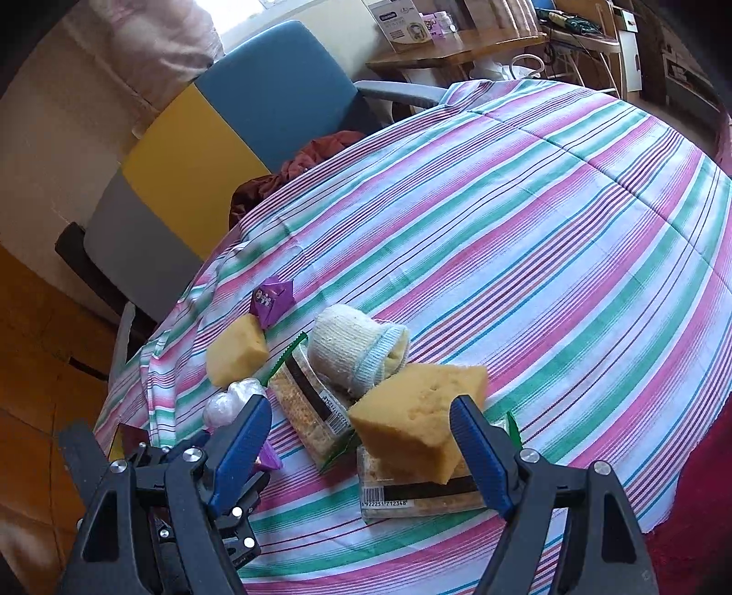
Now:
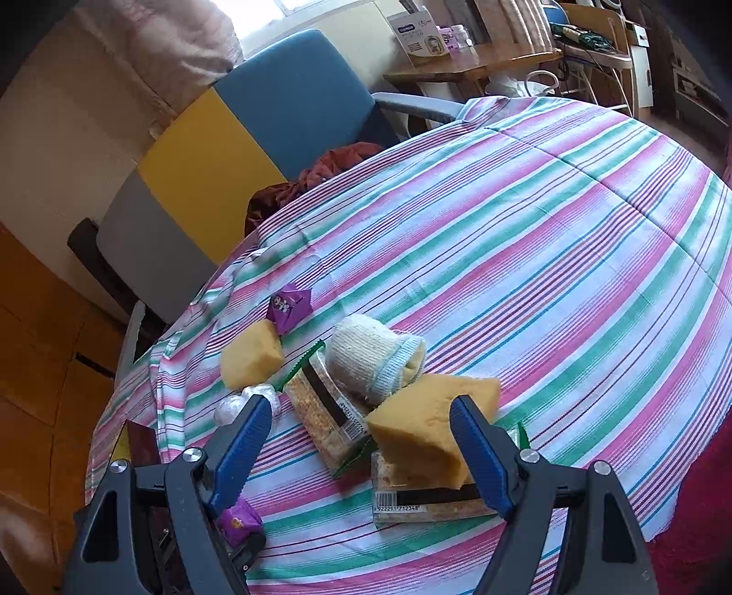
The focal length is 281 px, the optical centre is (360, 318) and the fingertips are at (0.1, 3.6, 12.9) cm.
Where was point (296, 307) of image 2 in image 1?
[278, 300]
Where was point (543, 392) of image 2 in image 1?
[533, 380]
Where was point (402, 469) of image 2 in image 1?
[387, 464]
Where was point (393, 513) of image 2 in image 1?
[381, 508]
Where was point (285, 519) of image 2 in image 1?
[276, 516]
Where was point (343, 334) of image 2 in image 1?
[323, 326]
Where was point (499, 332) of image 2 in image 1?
[485, 317]
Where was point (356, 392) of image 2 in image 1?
[338, 385]
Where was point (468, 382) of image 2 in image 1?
[453, 371]
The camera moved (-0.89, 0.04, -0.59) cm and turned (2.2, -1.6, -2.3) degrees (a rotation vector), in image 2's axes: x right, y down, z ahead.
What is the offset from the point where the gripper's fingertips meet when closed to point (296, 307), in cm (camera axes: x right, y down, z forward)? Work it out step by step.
Match in image 1: (278, 300)
Lens distortion: small
With the camera's turn undone = (278, 300) rotated by (-2.2, 1.6, 2.3) degrees = (287, 308)
Disparity in x = 287 - 296 = -9 px, too small to triangulate
Estimated depth ~ 28.4 cm
Right of the camera = (x - centre x) * depth / focal length = (296 - 360) * 28.4 / 281 = -6.5 cm
Down from the camera = (y - centre y) * depth / focal length = (307 - 318) * 28.4 / 281 = -1.1 cm
Offset = (right, down, depth) - fingertips = (-6.5, -1.1, 28.4) - (0.1, 3.6, 12.9) = (-6.6, -4.7, 15.5) cm
Between the fingers? no
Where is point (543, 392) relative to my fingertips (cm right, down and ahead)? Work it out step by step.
Match in image 1: (533, 380)
Lens distortion: too large to triangulate
Estimated depth ~ 15.6 cm
Right of the camera ~ 12.4 cm
Down from the camera ~ 5.0 cm
Offset = (right, down, depth) - fingertips = (12.4, 5.0, 15.6) - (0.1, 3.6, 12.9) = (12.3, 1.4, 2.7) cm
Between the fingers? no
